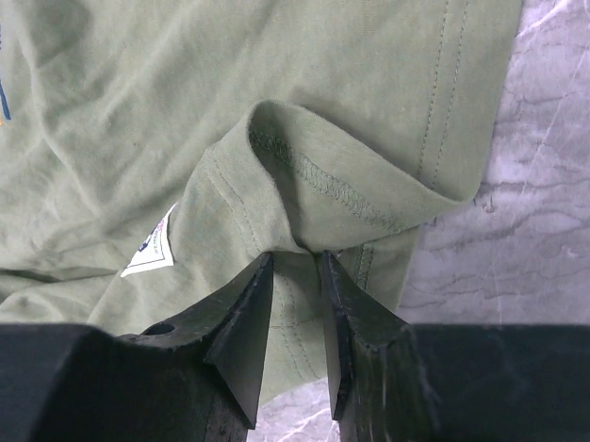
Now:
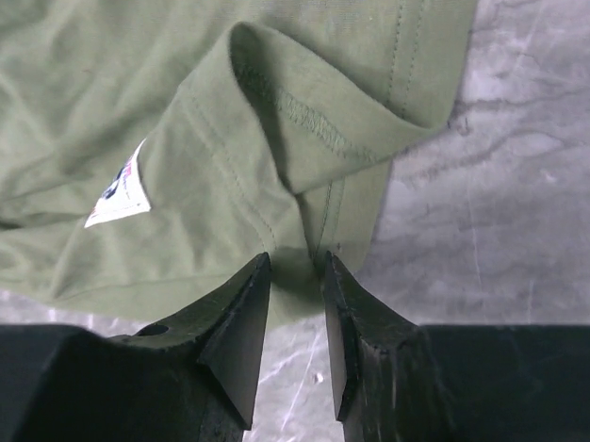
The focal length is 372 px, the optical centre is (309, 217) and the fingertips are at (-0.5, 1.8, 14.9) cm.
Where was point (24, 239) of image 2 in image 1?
[60, 293]
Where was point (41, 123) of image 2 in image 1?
[90, 191]
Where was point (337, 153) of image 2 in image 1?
[364, 220]
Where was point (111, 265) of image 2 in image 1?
[139, 316]
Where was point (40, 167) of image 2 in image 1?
[83, 229]
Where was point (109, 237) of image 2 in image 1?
[139, 289]
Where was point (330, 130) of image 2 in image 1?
[356, 198]
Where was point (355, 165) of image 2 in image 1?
[382, 232]
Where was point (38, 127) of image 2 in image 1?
[86, 194]
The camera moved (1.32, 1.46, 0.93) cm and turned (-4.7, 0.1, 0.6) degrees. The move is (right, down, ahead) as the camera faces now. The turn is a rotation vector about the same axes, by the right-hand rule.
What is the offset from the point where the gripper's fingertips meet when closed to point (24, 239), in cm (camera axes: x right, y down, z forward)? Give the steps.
Same point in image 1: (60, 293)
Lens distortion: small
With the camera's turn undone = (60, 293) rotated by (4.7, -0.1, -0.6) degrees = (63, 264)
Shift in x = 63 - 24 = 39 px
Pixels from centre = 63 - 309 = -246 px
Depth = (focal length · move right - pixels from centre · move ahead) / shift = (372 · 1.32 - (-246) · 0.93) / 39 = (491.04 - (-228.78)) / 39 = 719.82 / 39 = 18.5 cm
Right of the camera = (x - centre x) · depth / focal length = (24 - 309) · 18.5 / 372 = -14.2 cm
Down from the camera = (y - centre y) · depth / focal length = (239 - 217) · 18.5 / 372 = 1.1 cm
From the fingertips = (right, down, depth) - fingertips = (-14.2, 1.1, 18.5) - (-0.5, 1.8, 14.9) = (-13.7, -0.7, 3.6) cm
Between the fingers? no
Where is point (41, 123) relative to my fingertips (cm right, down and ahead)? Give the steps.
Same point in image 1: (90, 191)
Lens distortion: small
With the camera's turn undone = (90, 191) rotated by (4.7, -0.1, -0.6) degrees = (87, 162)
Shift in x = 87 - 41 = 46 px
Pixels from centre = 87 - 309 = -222 px
Depth = (focal length · move right - pixels from centre · move ahead) / shift = (372 · 1.32 - (-222) · 0.93) / 46 = (491.04 - (-206.46)) / 46 = 697.5 / 46 = 15.2 cm
Right of the camera ≈ -11.1 cm
Down from the camera ≈ -3.9 cm
From the fingertips = (right, down, depth) - fingertips = (-11.1, -3.9, 15.2) - (-0.5, 1.8, 14.9) = (-10.6, -5.7, 0.3) cm
Between the fingers? no
